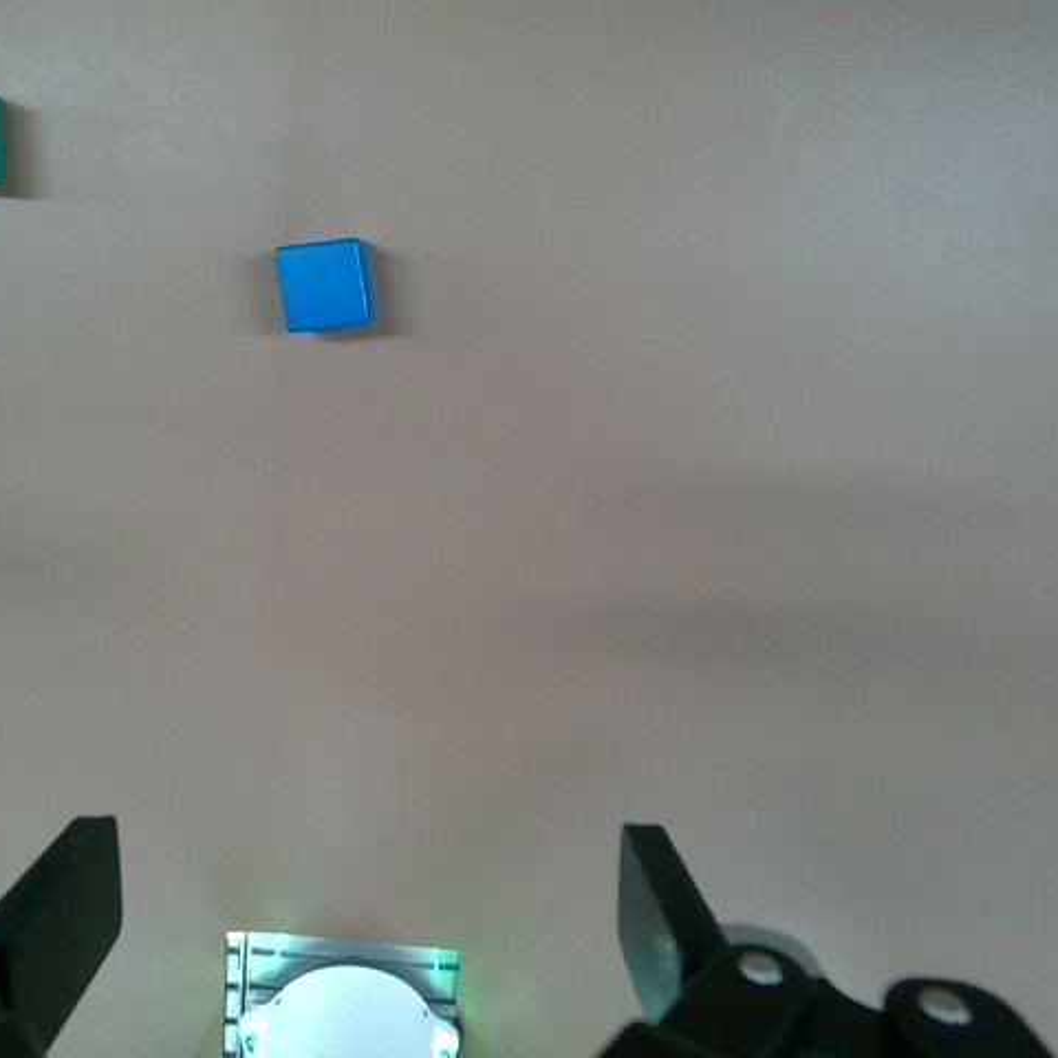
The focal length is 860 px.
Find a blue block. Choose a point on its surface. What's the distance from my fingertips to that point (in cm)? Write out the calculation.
Where the fingertips would meet: at (379, 843), depth ≈ 16.4 cm
Blue block: at (325, 276), depth ≈ 49.5 cm
Ahead = object depth − fingertip depth = 49.5 − 16.4 = 33.1 cm
Right of the fingertips ≈ -5.3 cm
Down from the fingertips ≈ -20.8 cm
Distance = √(ahead² + right² + down²) = √(33.1² + (-5.3)² + (-20.8)²) = 39.5 cm
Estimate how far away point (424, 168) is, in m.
0.524
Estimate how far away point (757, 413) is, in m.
0.570
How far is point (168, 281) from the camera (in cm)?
54.3
